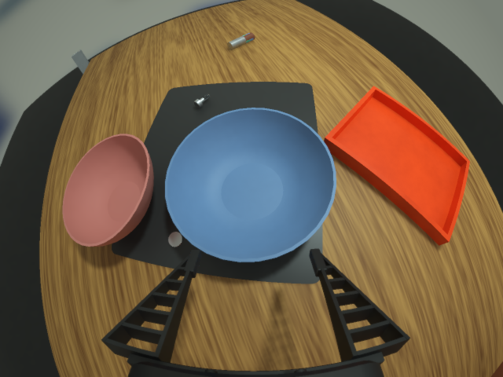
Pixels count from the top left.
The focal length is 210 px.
For alignment with the bowl near (108,191), is a rightward move of the end effector required?
1: No
2: Yes
1
For alignment with the coin, is a rightward move of the end effector required?
1: No
2: Yes
1
For alignment with the tray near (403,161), is a rightward move of the end effector required?
1: Yes
2: No
1
For alignment with point (210,257), is a rightward move of the end effector required?
1: No
2: Yes
1
For alignment with the bolt, is a rightward move of the end effector required?
1: No
2: Yes
1
For alignment with point (417,151), is a rightward move of the end effector required?
1: Yes
2: No
1
Could you estimate how far the bowl near (250,184) is from the camera?
1: 26.0cm
2: 105.9cm
3: 52.5cm
1
